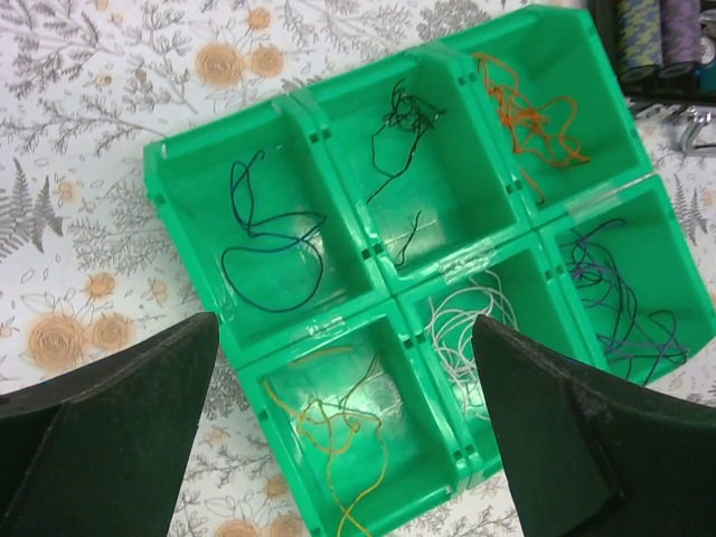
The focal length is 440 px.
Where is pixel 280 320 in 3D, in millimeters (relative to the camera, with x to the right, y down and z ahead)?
(-58, 40, 372)

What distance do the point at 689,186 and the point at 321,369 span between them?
42.0cm

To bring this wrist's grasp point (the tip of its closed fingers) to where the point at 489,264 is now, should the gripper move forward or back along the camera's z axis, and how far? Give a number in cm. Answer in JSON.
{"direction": "forward", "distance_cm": 17.2}

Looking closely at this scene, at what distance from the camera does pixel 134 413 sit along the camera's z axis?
3.65 inches

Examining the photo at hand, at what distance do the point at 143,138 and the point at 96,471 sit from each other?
0.344 meters

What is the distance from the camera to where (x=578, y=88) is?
37.2 cm

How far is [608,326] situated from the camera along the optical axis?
0.422 metres

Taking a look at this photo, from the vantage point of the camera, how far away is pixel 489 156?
12.89 inches

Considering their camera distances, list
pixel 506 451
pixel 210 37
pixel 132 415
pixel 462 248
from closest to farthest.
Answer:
pixel 132 415
pixel 506 451
pixel 462 248
pixel 210 37

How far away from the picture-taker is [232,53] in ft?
1.240

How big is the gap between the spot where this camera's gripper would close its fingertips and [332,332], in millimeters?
155

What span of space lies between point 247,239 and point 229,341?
0.107 metres

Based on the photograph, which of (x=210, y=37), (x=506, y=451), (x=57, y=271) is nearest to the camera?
(x=506, y=451)

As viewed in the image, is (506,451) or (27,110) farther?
(27,110)

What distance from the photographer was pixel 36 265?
34.6cm

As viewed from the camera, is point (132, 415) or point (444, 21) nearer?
point (132, 415)

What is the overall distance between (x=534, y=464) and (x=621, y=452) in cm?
3.6

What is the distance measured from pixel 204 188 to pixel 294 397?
0.191 meters

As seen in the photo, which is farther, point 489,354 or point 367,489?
point 367,489

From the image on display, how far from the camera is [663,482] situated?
0.061 metres

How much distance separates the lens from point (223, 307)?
0.989 feet

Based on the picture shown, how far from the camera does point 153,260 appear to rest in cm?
36.0

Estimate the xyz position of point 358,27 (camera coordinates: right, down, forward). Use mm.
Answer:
(9, -224, 398)

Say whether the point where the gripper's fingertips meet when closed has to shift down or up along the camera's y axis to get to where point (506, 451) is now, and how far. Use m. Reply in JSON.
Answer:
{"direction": "down", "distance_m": 0.031}

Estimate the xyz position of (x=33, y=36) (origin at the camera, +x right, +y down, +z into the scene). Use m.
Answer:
(-0.257, -0.192, 0.353)

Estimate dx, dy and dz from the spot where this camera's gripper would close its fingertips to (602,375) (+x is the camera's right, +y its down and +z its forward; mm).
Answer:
(56, 4, -56)

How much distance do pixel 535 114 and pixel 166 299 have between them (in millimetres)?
376
